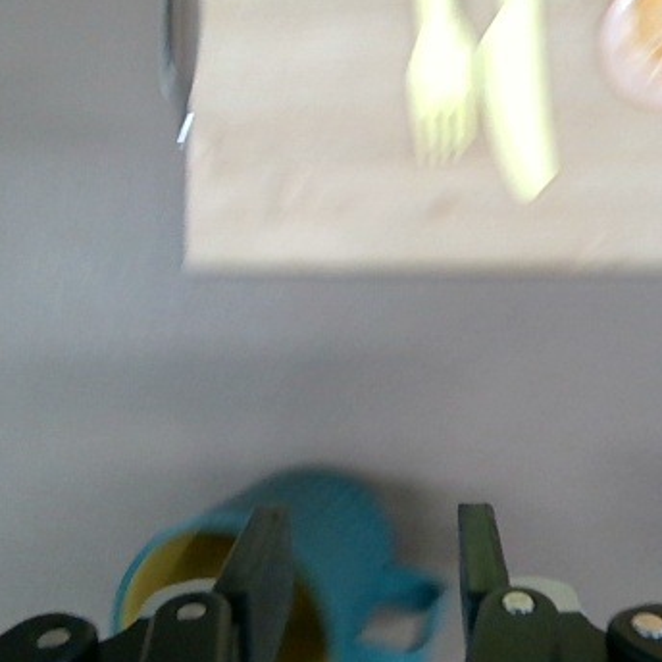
The gripper's remaining advance to be level with the cup @ (x=349, y=578) is 82 millimetres.
The tool-frame vertical offset from the gripper line to the cup @ (x=349, y=578) comes out to 54 millimetres down.
In the gripper's own frame, the handle @ (x=181, y=29)'s up/down displacement from the approach line is 152 millimetres up.
Moving straight along its axis, the tool tip reaches the level of the handle @ (x=181, y=29) after 210 millimetres.
The handle @ (x=181, y=29) lies to the gripper's left.
To line up with the cup @ (x=349, y=578), the gripper must shift left.
